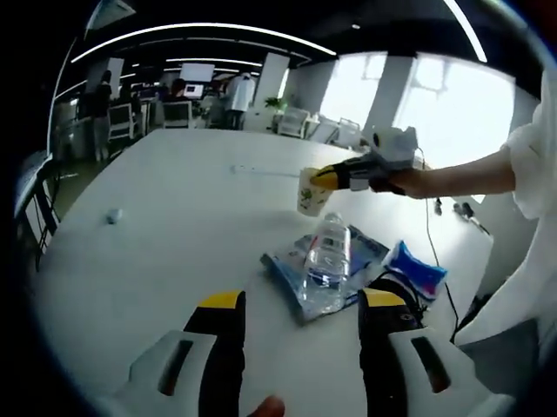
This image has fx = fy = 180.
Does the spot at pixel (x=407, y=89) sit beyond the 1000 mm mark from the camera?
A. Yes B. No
A.
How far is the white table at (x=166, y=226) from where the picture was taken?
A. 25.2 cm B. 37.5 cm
A.
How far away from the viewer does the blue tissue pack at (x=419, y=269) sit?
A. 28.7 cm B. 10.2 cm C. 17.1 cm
A.
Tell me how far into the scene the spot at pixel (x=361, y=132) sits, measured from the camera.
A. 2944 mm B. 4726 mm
A.
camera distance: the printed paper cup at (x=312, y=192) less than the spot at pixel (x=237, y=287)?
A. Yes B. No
B.
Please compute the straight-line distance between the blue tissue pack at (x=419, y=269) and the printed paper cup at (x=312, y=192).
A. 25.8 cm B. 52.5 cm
A.
